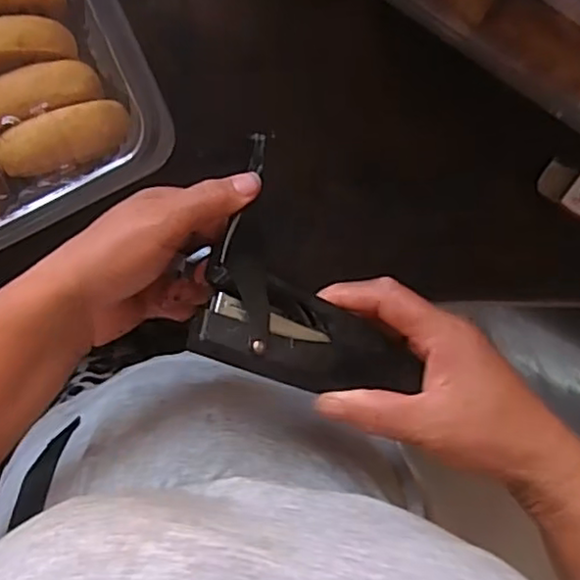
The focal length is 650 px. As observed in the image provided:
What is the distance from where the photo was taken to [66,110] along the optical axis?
406 mm

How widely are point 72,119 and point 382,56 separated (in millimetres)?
254

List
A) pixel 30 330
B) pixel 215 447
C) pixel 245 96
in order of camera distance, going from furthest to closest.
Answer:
pixel 245 96 → pixel 215 447 → pixel 30 330

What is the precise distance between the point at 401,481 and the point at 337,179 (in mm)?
245

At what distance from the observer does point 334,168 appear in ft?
1.79

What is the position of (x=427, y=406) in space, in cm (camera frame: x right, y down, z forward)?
(6.5, 5.6, 33.8)

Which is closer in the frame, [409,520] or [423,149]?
[409,520]

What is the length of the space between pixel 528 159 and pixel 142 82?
0.33 meters

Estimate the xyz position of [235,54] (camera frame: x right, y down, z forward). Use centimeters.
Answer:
(-4.6, -19.2, 51.6)

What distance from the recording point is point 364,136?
1.771 ft

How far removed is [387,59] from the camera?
52.2 cm

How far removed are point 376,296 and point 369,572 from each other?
5.67 inches

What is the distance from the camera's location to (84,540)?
24.3cm

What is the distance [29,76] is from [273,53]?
20.1cm

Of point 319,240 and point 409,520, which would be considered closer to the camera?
point 409,520

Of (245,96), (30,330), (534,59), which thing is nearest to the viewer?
(30,330)

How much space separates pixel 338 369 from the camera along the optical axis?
1.144 ft

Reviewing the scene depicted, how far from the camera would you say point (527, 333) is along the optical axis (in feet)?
3.27

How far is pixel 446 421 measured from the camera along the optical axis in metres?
0.34

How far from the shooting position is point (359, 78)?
528mm

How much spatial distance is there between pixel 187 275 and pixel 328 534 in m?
0.16

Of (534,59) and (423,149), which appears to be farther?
(423,149)

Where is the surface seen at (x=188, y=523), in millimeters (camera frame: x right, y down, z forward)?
(-41, 91, 255)
